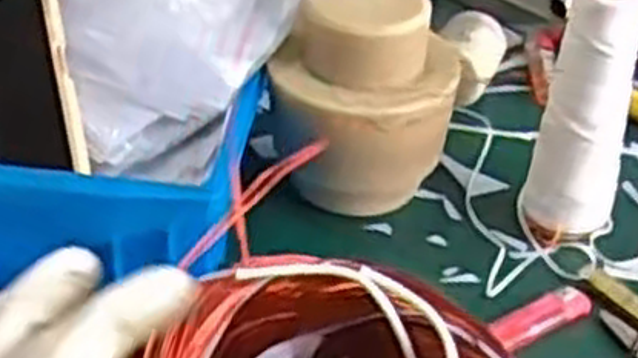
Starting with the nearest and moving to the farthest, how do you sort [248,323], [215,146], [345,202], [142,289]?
[142,289] → [248,323] → [215,146] → [345,202]

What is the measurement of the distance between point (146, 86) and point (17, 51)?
0.07 metres

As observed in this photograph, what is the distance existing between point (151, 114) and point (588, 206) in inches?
10.39

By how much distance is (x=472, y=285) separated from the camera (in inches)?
25.08

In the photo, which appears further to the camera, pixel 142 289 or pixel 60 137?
pixel 60 137

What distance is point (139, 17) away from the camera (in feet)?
2.04

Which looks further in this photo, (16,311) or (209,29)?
(209,29)

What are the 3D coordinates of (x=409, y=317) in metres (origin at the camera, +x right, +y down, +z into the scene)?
(0.029, 0.044, 0.357)

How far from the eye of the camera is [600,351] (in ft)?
2.00

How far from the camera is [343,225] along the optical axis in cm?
66.8

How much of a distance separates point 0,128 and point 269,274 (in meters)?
0.31

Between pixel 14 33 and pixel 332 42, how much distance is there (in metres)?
0.17

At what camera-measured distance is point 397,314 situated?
355 mm

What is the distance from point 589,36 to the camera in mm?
619

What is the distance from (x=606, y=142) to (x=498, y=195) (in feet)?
0.29

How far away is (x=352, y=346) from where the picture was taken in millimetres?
389

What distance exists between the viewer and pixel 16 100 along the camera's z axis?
618 millimetres

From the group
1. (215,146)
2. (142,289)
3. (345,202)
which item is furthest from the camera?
(345,202)

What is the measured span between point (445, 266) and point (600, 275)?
88 millimetres

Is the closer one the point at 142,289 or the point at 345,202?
the point at 142,289

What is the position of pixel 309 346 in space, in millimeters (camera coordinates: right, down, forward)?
(-3, 58, 386)

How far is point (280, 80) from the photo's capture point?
0.67 metres

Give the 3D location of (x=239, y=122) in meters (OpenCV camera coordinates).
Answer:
(-0.043, -0.031, 0.609)
